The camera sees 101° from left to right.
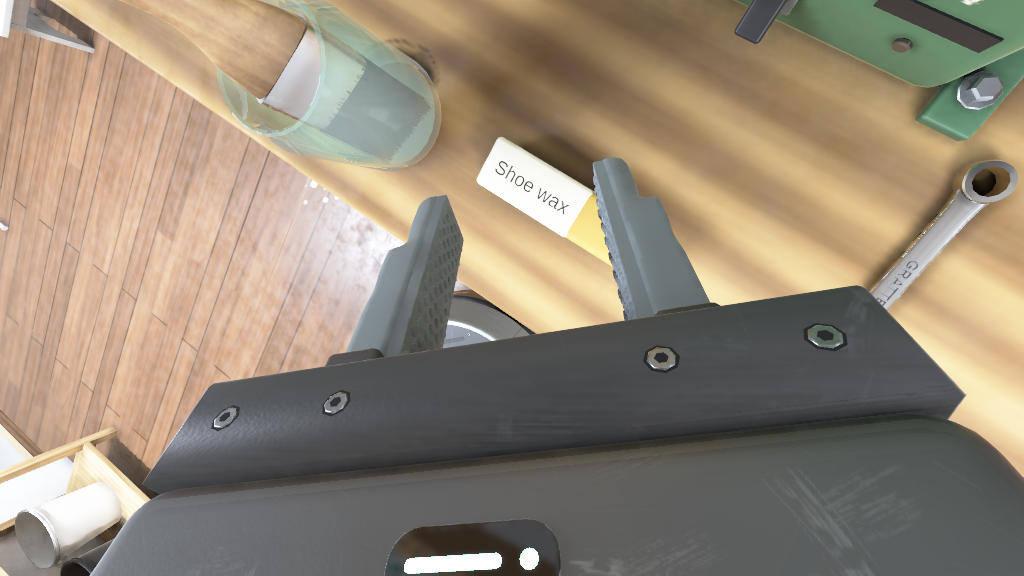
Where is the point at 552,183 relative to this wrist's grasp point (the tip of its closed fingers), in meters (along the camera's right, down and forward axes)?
(0.021, -0.034, 0.109)

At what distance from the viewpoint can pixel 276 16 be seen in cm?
20.4

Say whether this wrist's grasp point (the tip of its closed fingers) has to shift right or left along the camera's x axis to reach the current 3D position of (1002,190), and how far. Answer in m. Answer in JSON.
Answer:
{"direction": "right", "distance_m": 0.241}

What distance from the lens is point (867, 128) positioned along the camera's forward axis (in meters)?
0.230

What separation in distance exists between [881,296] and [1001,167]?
0.078 metres

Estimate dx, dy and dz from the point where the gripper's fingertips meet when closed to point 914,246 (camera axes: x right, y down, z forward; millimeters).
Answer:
(211, 8, 77)

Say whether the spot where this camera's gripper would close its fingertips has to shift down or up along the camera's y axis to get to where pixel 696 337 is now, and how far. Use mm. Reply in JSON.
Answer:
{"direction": "down", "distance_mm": 37}

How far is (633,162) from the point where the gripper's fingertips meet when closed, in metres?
0.147

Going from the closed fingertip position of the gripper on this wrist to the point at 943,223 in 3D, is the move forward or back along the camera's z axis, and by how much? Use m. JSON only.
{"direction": "forward", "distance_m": 0.071}

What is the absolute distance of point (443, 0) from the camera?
28.9 cm

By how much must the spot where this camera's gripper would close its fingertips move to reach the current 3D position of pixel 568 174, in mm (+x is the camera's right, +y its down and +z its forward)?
(33, -45, 131)

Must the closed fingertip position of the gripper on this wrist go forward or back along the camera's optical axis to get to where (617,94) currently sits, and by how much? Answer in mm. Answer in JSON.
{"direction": "forward", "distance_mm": 115}

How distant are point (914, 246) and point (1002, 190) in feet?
0.139

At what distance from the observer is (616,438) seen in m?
0.053

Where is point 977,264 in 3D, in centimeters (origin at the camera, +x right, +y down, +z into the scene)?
(24.7, -1.2, 22.4)

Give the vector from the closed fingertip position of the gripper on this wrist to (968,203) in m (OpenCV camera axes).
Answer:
(0.230, -0.013, 0.067)

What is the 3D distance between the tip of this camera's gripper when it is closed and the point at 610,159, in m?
0.033

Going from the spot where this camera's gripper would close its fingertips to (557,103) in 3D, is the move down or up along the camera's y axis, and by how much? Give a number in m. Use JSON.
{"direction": "up", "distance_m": 0.091}

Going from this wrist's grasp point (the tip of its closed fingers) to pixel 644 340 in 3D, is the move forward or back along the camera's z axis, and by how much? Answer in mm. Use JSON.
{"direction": "back", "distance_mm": 88}
